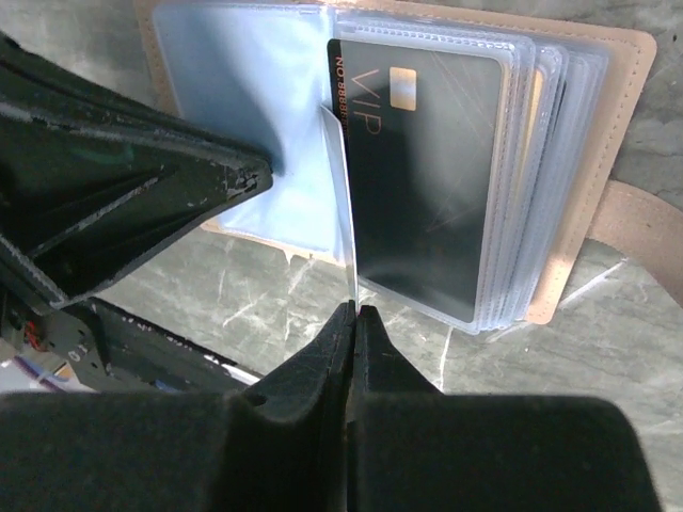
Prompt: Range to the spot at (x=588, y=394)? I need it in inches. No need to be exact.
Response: 7 inches

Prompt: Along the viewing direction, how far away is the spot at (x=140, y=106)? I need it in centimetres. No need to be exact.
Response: 15 centimetres

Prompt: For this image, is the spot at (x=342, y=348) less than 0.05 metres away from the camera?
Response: Nope

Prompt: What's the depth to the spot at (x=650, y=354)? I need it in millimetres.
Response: 165 millimetres

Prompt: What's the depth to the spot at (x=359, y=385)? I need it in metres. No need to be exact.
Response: 0.08 metres

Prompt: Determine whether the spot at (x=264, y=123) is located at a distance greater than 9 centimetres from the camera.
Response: Yep

